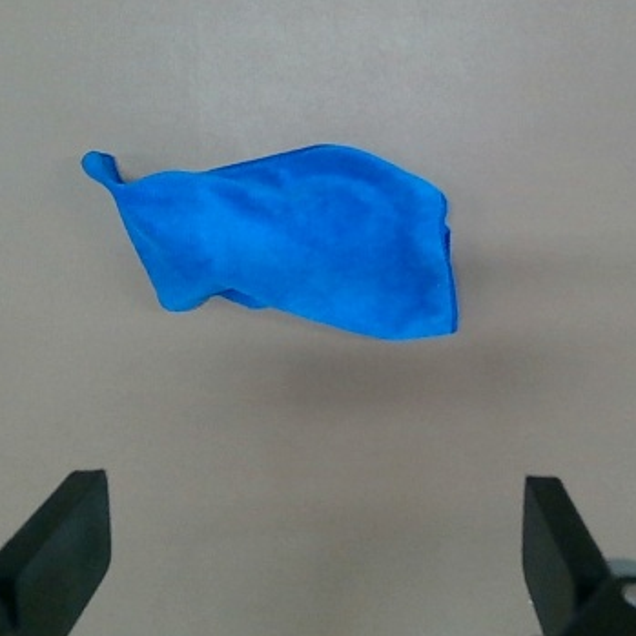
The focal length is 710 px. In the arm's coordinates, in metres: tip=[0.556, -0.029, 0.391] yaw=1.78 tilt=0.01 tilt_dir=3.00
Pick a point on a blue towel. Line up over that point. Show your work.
Blue towel: pixel (325, 234)
Where the gripper would land: (348, 258)
Gap right in the image ≈ -0.017 m
Gap up in the image ≈ 0.019 m
Image right, in the arm's axes = (cos(yaw), sin(yaw)) = (cos(1.78), sin(1.78)) = (-0.208, 0.978)
Image up, in the arm's axes = (-sin(yaw), cos(yaw)) = (-0.978, -0.208)
Move = gap right · image right + gap up · image up = -0.017 · (-0.208, 0.978) + 0.019 · (-0.978, -0.208) = (-0.015, -0.021) m
Goal = tip + move = (0.556, -0.029) + (-0.015, -0.021) = (0.541, -0.050) m
Distance to move = √((-0.015)² + (-0.021)²) = 0.026 m
Lined up before the move (within 0.02 m)? 0.026 ≥ 0.02, so no
